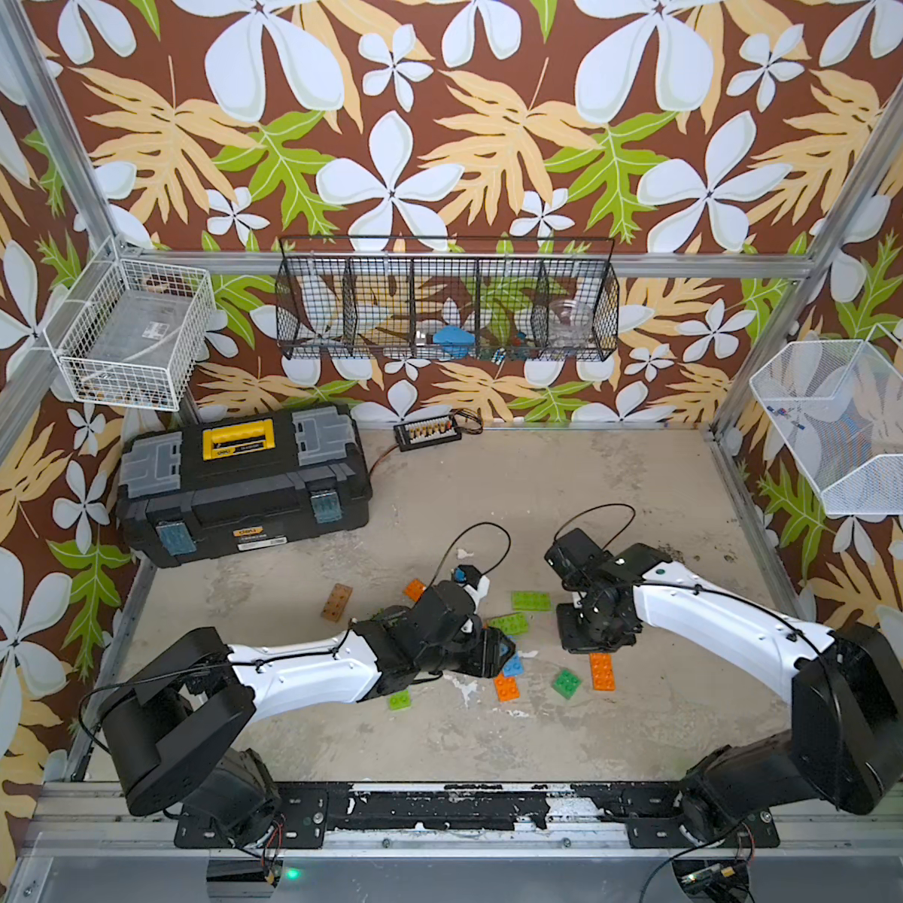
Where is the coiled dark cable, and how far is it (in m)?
(452, 413), 1.238 m
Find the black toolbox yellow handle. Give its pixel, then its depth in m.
(208, 488), 0.904 m
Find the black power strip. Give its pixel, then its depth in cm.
(443, 430), 120.7 cm
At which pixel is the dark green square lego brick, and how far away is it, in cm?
(565, 683), 86.3 cm
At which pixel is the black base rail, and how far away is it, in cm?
(667, 815), 75.8 cm
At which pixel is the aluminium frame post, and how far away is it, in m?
(798, 305), 1.003 m
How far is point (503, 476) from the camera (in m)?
1.151
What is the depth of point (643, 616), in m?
0.608
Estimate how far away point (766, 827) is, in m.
0.750
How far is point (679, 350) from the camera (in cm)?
112.1
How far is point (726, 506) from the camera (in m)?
1.113
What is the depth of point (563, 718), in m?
0.846
